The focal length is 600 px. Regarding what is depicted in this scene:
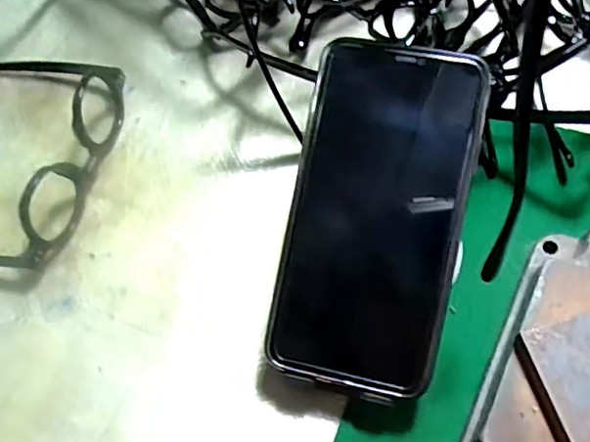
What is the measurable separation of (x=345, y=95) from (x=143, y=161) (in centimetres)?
14.9

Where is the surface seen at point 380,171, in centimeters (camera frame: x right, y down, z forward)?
(3.9, -2.3, 27.5)

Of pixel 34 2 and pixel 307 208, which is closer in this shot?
pixel 307 208

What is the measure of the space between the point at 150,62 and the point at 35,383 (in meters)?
0.22

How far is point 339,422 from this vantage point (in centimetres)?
28.7

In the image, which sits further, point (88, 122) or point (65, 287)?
point (88, 122)

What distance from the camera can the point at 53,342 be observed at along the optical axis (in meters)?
0.32

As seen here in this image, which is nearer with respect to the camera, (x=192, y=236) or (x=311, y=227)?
(x=311, y=227)

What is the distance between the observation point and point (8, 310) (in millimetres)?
327

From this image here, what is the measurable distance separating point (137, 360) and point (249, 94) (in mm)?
179

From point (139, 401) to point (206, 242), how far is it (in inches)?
3.61

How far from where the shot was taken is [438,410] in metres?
0.28

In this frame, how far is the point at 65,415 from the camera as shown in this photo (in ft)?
0.97

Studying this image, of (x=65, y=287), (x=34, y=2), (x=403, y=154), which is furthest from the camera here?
(x=34, y=2)

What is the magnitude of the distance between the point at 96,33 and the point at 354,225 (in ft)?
0.84

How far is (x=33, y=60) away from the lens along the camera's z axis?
40.8 centimetres

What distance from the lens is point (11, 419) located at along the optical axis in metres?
0.30

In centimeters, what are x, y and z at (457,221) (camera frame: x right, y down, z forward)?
(7.3, 0.0, 26.9)

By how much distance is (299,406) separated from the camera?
29.1cm

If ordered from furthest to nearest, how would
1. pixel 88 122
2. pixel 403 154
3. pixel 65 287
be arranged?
pixel 88 122, pixel 65 287, pixel 403 154

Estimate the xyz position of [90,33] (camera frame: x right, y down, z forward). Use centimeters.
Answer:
(-14.3, -13.1, 42.5)

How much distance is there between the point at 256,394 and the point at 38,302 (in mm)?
130

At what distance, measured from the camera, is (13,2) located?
0.45m
